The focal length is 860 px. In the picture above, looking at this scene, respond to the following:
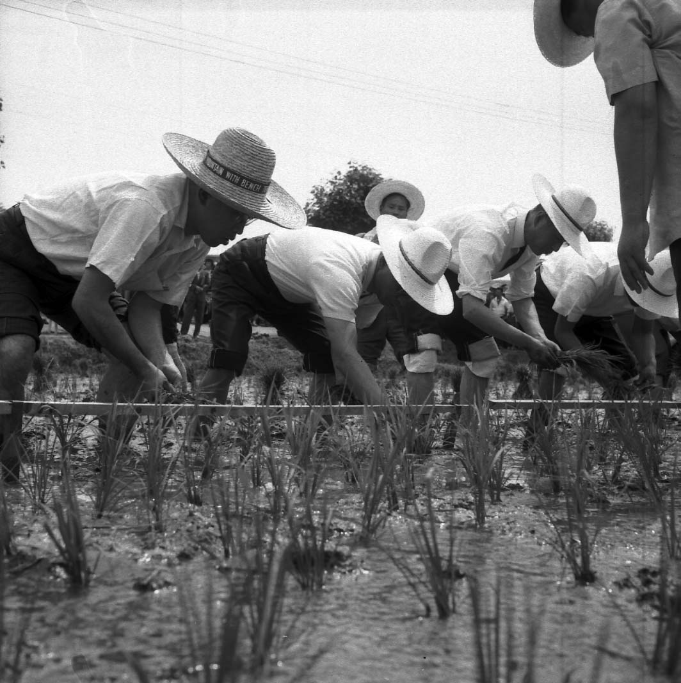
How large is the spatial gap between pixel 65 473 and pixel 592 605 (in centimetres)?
97

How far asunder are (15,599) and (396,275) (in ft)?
6.71

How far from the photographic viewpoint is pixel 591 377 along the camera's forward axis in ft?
13.4

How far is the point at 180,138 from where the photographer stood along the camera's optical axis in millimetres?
2934

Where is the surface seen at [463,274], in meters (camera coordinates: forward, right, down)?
(3.43, 0.49, -0.27)

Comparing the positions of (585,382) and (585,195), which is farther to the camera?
(585,382)

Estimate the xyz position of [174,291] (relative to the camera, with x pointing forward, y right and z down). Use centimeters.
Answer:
(304, -59, -18)

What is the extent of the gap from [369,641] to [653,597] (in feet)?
1.51

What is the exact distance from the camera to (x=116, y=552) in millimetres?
1551

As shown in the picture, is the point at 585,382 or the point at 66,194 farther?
the point at 585,382

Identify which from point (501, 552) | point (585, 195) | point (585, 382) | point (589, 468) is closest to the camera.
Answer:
point (501, 552)

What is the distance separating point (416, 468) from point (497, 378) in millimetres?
4090

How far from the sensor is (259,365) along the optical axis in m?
6.22

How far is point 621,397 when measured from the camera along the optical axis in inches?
148

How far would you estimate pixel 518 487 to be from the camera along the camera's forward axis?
231 centimetres

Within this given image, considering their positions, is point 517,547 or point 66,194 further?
point 66,194

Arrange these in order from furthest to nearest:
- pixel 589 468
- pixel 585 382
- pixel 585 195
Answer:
1. pixel 585 382
2. pixel 585 195
3. pixel 589 468

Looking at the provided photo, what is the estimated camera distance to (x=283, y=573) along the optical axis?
112 cm

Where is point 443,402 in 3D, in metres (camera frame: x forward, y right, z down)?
(4.10, 0.49, 0.29)

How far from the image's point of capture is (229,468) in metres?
2.38

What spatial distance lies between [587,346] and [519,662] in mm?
2856

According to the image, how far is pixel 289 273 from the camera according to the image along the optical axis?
127 inches

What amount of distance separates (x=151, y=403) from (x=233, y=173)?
77 cm
